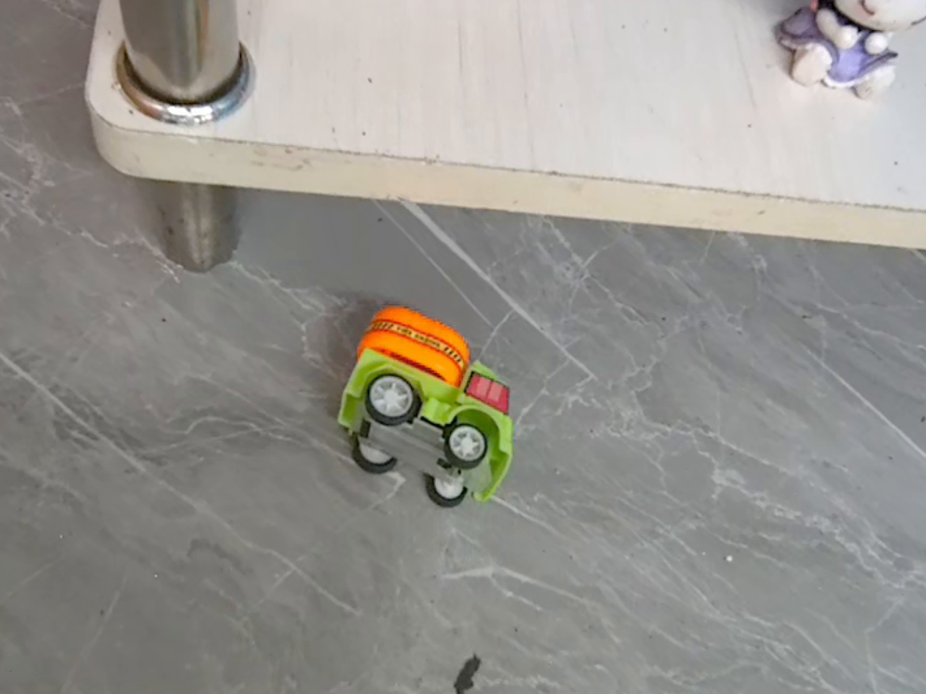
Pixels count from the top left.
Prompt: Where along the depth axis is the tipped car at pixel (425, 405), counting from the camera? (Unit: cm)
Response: 22.9 cm

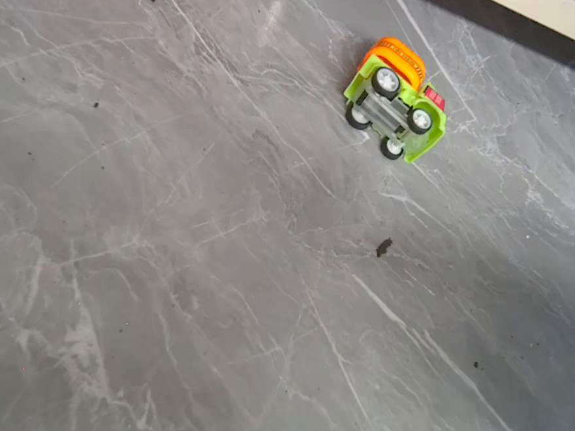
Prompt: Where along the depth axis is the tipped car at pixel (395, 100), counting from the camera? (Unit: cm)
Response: 19.7 cm

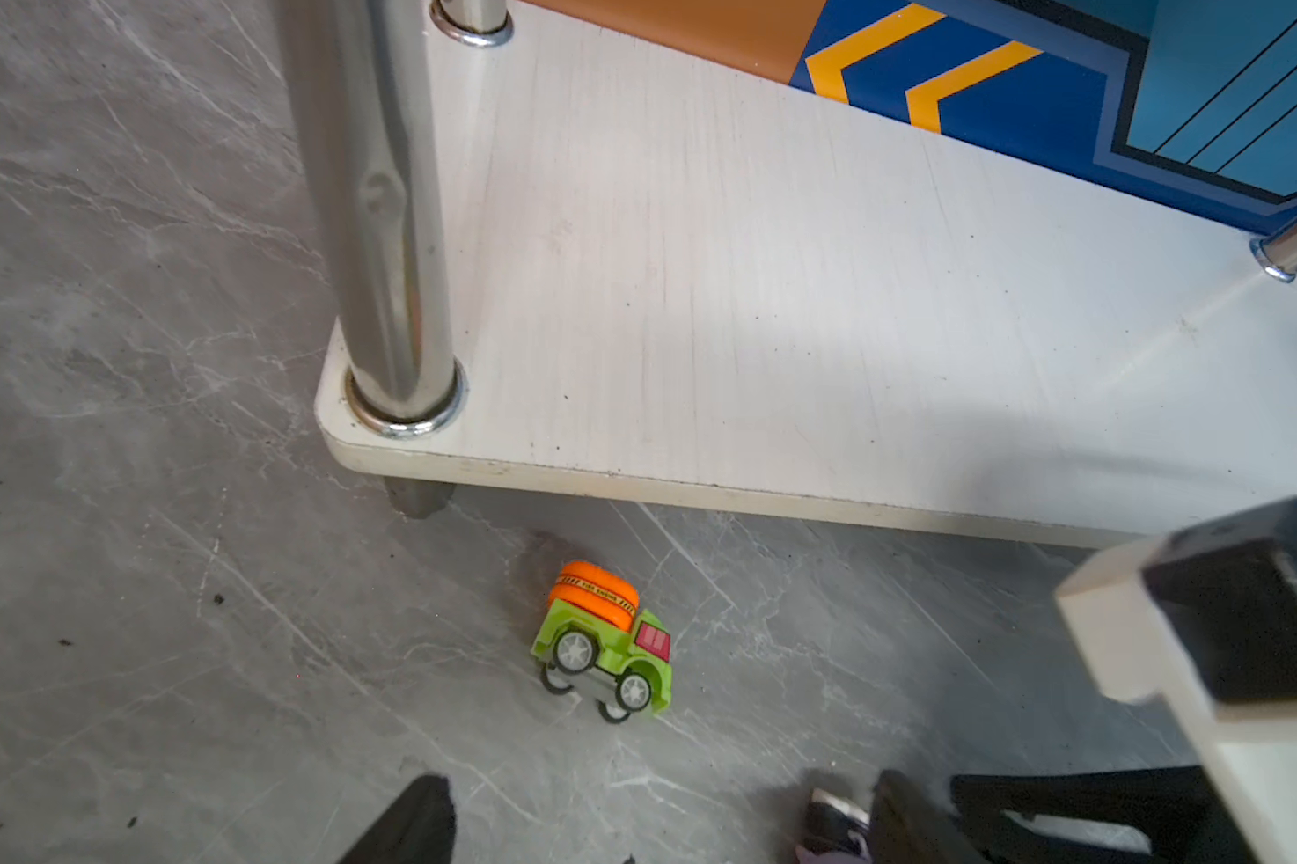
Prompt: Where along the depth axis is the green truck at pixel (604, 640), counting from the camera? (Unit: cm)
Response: 19.1 cm

